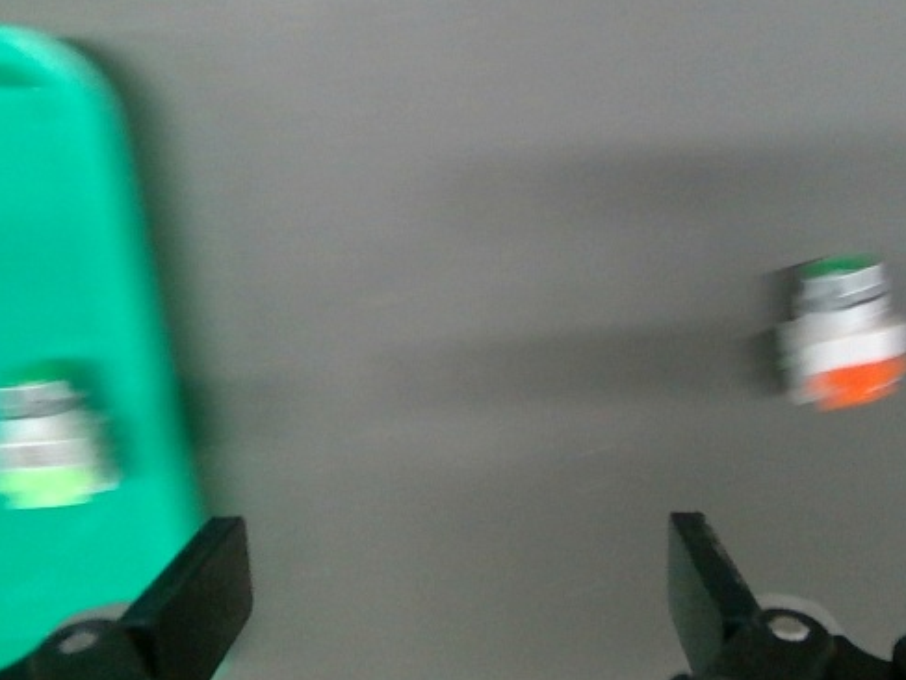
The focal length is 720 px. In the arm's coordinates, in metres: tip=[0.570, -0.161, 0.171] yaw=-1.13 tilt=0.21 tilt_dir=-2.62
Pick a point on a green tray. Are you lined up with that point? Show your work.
Green tray: pixel (28, 262)
Where the gripper would land: (477, 311)
Gap right in the picture ~ -0.202 m
Gap up in the picture ~ 0.029 m
Picture right, in the arm's axes = (cos(yaw), sin(yaw)) = (cos(-1.13), sin(-1.13)) = (0.427, -0.904)
Picture up, in the arm's axes = (-sin(yaw), cos(yaw)) = (0.904, 0.427)
Move = gap right * picture right + gap up * picture up = -0.202 * (0.427, -0.904) + 0.029 * (0.904, 0.427) = (-0.060, 0.195) m
Goal = tip + move = (0.570, -0.161) + (-0.060, 0.195) = (0.510, 0.034) m
Length of the move = sqrt((-0.060)**2 + 0.195**2) = 0.204 m
Lined up (within 0.02 m)? 0.204 >= 0.02, so no
